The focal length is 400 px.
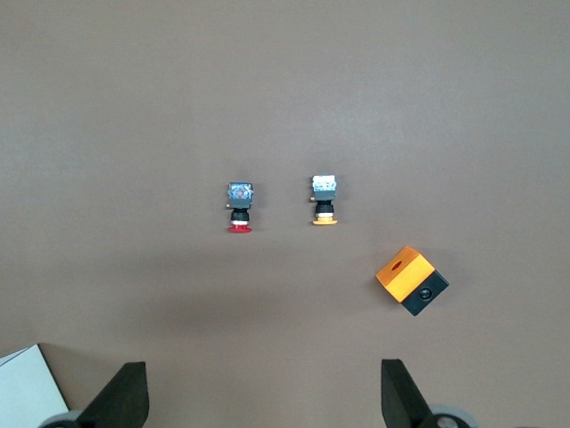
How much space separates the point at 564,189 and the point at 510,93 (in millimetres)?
179

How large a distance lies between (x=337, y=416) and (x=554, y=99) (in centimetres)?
63.1

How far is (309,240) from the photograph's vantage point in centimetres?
65.3

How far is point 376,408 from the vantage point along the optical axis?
0.680 meters

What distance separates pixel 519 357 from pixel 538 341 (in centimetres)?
4.3

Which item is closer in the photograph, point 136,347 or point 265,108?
point 265,108

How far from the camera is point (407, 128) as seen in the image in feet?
2.067

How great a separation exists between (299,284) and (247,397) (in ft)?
0.729

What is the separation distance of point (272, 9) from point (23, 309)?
2.108 feet

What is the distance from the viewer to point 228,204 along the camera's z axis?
650mm

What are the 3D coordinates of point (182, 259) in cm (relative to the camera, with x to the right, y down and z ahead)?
(-16.9, 7.6, 66.1)

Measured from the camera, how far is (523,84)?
0.618 metres

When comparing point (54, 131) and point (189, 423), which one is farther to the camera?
point (189, 423)

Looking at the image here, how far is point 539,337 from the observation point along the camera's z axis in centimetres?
65.8

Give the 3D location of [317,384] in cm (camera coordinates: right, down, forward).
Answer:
(5.6, 29.4, 67.8)

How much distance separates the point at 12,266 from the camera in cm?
66.9

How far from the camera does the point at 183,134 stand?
2.103ft

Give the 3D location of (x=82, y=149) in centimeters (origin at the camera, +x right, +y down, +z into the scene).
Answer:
(-32.7, -10.4, 64.8)

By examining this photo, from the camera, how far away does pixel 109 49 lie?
0.630 metres

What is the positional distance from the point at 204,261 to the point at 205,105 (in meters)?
0.253

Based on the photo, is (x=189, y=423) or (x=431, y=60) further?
(x=189, y=423)
